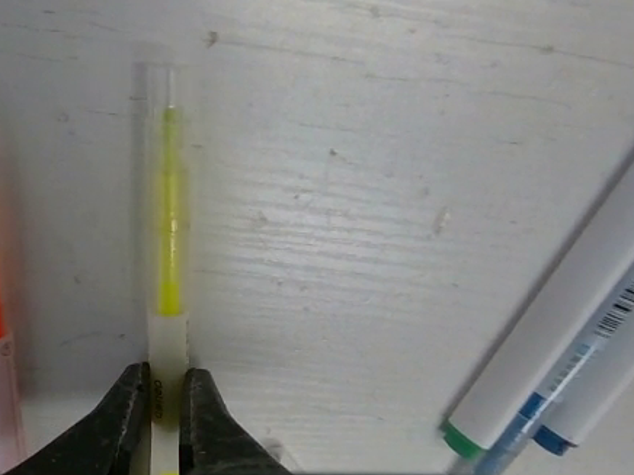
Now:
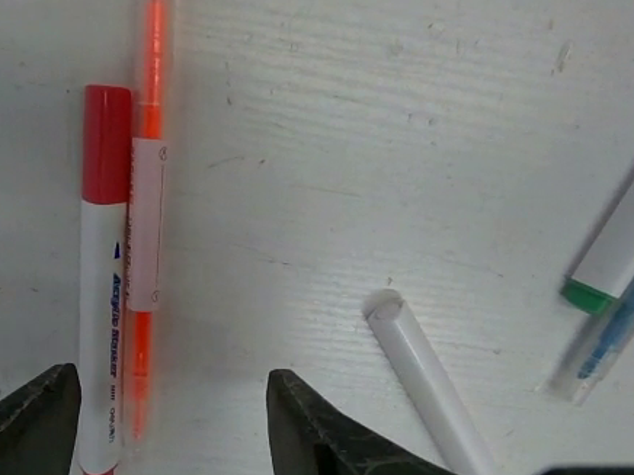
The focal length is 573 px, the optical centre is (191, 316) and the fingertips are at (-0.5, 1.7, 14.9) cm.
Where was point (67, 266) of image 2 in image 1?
out of view
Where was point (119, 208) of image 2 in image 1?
out of view
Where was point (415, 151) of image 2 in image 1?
[287, 317]
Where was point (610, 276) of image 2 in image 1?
[482, 426]
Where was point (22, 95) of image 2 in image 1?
out of view
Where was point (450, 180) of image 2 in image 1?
[325, 341]
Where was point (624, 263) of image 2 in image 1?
[497, 415]
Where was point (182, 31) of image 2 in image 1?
[13, 218]
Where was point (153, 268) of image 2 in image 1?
[13, 449]
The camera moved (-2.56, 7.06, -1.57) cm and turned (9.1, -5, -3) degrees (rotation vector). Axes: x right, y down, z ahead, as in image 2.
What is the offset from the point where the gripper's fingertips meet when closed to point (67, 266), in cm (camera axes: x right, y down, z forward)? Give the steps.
In image 1: out of view, so can't triangulate
Depth ≈ 17.0 cm
Right of the camera = (x - centre x) × depth / focal length = (67 - 191) × 17.0 / 573 = -3.7 cm
Down from the camera = (y - centre y) × depth / focal length = (266 - 316) × 17.0 / 573 = -1.5 cm
Offset = (right, down, depth) - fingertips = (-3.7, -1.5, 17.0) - (-0.5, 1.7, 14.9) = (-3.2, -3.2, 2.1) cm
Between the fingers? no
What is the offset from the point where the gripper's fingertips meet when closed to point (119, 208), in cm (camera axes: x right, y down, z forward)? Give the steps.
In image 1: out of view, so can't triangulate
Depth ≈ 15.8 cm
Right of the camera = (x - centre x) × depth / focal length = (119 - 191) × 15.8 / 573 = -2.0 cm
Down from the camera = (y - centre y) × depth / focal length = (208 - 316) × 15.8 / 573 = -3.0 cm
Offset = (right, down, depth) - fingertips = (-2.0, -3.0, 15.8) - (-0.5, 1.7, 14.9) = (-1.5, -4.7, 0.9) cm
Between the fingers? no
